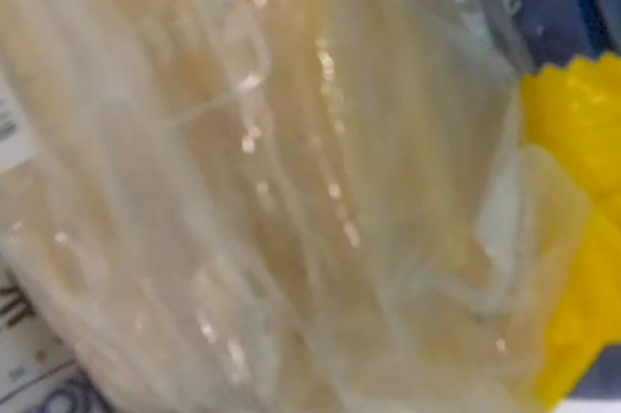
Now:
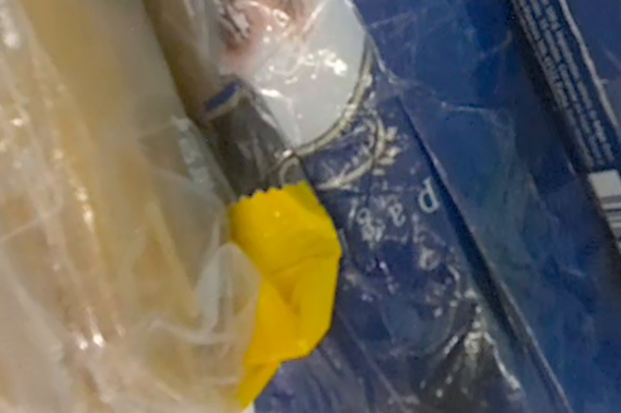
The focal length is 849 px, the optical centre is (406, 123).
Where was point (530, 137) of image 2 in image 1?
out of view
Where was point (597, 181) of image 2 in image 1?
out of view
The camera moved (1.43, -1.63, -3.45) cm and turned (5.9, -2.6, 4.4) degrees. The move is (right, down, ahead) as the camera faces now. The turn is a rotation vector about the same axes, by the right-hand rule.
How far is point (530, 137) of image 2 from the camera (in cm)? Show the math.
In image 1: out of view, so can't triangulate
Estimated depth ≈ 13.7 cm
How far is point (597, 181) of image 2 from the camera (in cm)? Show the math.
In image 1: out of view, so can't triangulate
Estimated depth ≈ 14.1 cm
